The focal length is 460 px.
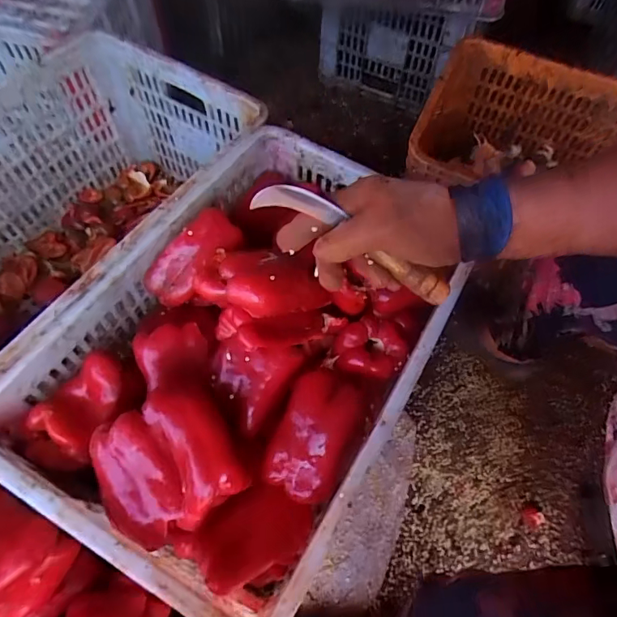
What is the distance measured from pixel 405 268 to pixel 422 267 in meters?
0.01

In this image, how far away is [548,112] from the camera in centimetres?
84.5

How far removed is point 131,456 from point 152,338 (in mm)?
129

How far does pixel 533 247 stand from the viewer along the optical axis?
0.35m

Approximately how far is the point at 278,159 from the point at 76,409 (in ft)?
1.37

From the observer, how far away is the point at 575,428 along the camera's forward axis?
0.75m

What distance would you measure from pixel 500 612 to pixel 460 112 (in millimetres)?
876

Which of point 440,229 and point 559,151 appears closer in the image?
point 440,229

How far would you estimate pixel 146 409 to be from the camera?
0.47m

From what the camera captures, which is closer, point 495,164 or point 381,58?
point 495,164

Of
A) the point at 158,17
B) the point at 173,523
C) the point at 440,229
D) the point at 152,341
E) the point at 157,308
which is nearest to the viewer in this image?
the point at 440,229

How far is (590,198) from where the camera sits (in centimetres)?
32.7

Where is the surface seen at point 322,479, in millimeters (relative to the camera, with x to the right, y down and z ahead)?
(16, 175, 487)

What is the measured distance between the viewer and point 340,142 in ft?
3.57

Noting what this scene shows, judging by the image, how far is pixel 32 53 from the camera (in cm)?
76.5

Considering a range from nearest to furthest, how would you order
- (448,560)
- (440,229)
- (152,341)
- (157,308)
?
1. (440,229)
2. (152,341)
3. (157,308)
4. (448,560)

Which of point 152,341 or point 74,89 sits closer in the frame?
point 152,341

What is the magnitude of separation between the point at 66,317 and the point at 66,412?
0.10 meters

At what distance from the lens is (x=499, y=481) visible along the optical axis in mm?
718

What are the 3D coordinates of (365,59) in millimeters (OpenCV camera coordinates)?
(134, -581, 1044)

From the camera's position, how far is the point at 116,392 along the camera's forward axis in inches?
20.63

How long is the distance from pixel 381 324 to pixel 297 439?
0.556 ft

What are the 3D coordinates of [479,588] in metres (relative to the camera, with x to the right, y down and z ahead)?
(0.107, 0.174, 0.289)
